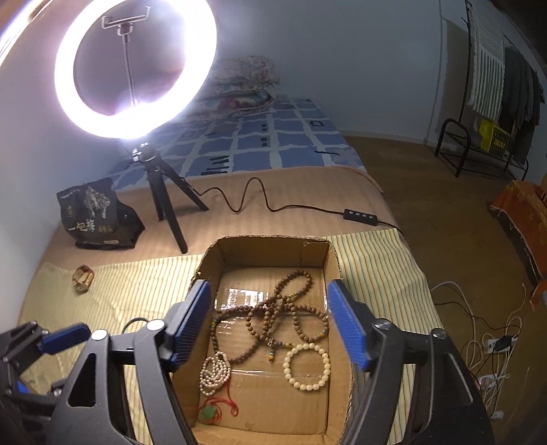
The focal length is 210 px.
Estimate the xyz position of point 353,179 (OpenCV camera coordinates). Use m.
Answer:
(0.205, -0.119, 0.478)

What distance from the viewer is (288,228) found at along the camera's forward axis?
378mm

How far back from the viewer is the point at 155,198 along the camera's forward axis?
0.373 metres

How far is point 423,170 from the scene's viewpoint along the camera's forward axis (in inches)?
43.15

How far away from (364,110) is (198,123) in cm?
120.2

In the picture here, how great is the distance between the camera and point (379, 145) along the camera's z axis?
1349 mm

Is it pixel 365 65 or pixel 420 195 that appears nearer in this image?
pixel 420 195

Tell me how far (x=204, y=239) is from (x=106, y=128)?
0.862 ft

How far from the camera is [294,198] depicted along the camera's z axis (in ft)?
1.430

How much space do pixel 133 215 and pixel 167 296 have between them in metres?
0.197

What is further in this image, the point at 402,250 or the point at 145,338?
the point at 402,250

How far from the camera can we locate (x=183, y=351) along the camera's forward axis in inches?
2.69

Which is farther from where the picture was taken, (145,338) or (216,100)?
(216,100)

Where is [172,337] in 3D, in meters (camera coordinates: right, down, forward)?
(-0.037, 0.042, 0.067)

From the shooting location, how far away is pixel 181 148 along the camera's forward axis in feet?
2.381

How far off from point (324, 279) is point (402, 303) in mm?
128

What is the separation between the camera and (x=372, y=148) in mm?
1300
